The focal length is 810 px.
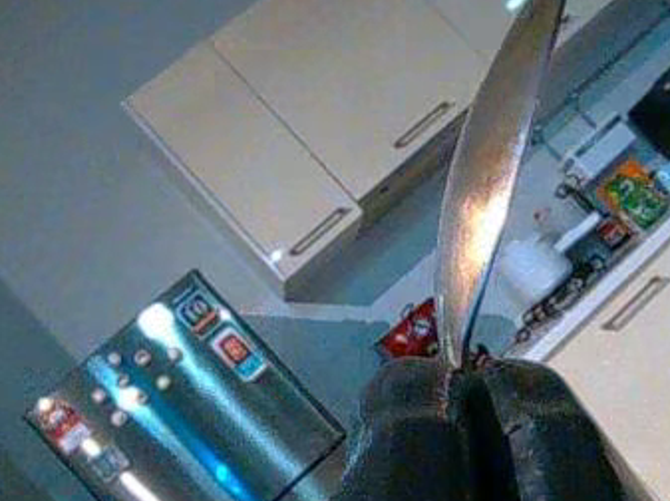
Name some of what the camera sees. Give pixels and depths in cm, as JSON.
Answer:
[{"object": "spoon", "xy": [496, 158], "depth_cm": 10.4}]

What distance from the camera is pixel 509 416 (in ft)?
0.255

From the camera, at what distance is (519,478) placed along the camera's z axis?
2.71 inches

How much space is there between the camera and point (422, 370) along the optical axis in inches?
3.61

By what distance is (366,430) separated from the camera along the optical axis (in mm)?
79
